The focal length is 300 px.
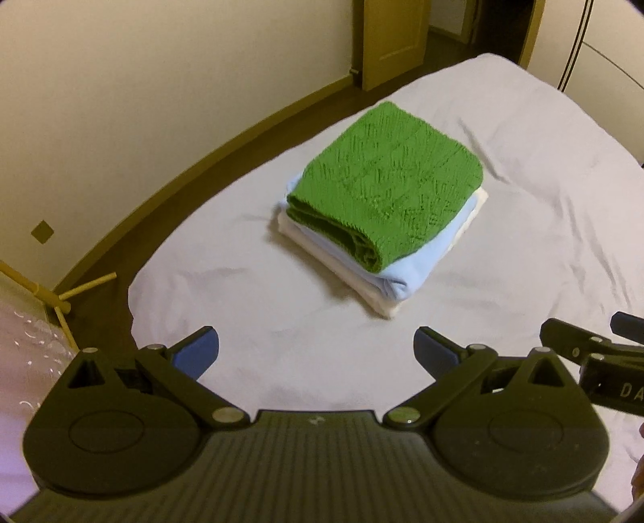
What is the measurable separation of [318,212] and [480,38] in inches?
115.74

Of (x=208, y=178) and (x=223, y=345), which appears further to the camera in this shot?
(x=208, y=178)

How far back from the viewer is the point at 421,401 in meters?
0.065

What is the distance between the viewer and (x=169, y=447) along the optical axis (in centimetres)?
4.6

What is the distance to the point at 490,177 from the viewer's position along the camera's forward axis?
51.1 centimetres

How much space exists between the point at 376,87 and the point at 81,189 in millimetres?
1647

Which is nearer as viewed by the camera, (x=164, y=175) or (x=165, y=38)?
(x=165, y=38)

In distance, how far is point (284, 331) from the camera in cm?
38.4

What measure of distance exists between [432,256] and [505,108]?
0.584 m

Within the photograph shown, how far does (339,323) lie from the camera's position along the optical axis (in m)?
0.391

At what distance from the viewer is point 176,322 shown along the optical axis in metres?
0.389

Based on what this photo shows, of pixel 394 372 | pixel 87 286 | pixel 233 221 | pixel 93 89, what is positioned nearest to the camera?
pixel 394 372

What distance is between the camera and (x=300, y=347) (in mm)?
375

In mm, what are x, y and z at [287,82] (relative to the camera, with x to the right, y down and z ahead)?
(-165, -876, 1291)

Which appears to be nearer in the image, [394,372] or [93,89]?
[394,372]

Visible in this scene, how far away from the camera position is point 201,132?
117.2cm

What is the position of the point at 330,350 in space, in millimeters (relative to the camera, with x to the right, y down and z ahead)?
(12, 116, 374)

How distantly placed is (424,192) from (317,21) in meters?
1.321

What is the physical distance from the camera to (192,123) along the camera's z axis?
110.6 centimetres

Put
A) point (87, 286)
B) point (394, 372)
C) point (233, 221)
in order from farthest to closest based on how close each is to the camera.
point (87, 286)
point (233, 221)
point (394, 372)

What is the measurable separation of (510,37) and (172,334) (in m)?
3.107

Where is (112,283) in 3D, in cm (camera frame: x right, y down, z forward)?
(-91.9, 10.1, 109.5)

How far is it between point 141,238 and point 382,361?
4.044 ft
